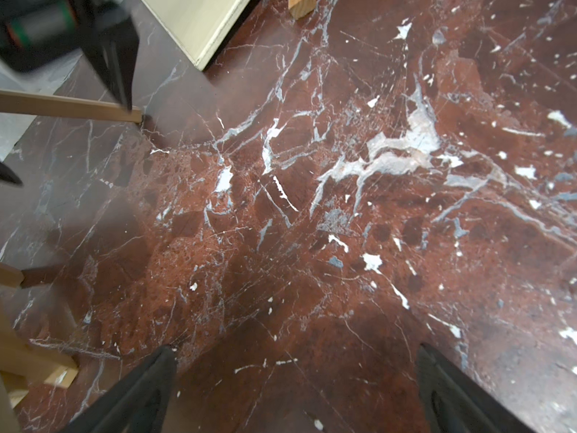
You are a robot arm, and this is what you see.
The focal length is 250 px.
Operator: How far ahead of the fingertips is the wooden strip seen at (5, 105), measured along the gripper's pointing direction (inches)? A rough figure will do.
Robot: Estimated 6 in.
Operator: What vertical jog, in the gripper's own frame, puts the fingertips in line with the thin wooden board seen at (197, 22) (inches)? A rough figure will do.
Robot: The TCP, moving up or down in the gripper's frame to center on the thin wooden board seen at (197, 22), needs to go 5 in up.
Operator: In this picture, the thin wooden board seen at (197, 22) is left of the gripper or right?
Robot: For the thin wooden board seen at (197, 22), it's left.
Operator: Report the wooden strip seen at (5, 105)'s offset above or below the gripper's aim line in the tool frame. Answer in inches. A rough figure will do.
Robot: For the arm to point straight at the wooden strip seen at (5, 105), its up/down shift in the gripper's own frame is 3 in up.
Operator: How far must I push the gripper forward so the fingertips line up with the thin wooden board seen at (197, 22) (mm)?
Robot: It's 226 mm.
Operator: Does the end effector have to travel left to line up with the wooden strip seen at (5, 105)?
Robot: Yes.
